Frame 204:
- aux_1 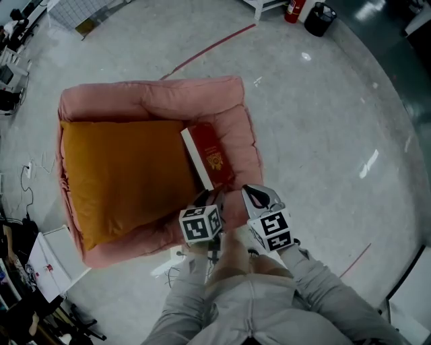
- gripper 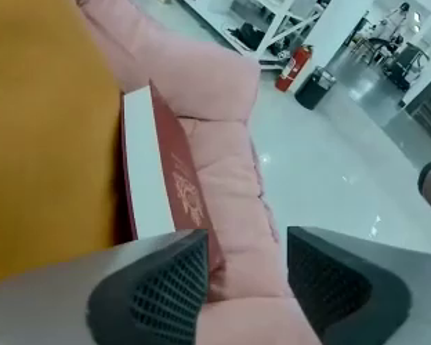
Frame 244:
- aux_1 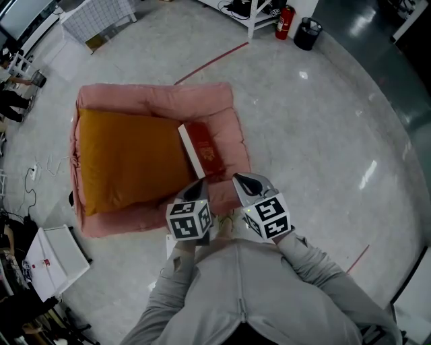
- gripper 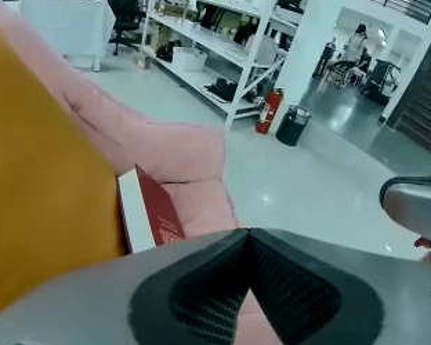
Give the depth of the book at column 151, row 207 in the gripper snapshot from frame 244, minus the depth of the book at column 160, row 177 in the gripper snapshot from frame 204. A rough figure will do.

17 centimeters

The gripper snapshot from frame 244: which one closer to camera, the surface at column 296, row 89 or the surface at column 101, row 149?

The surface at column 101, row 149

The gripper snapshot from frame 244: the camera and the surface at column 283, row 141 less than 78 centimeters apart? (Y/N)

N

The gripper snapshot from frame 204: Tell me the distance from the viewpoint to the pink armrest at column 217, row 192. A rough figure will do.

Approximately 43 centimeters

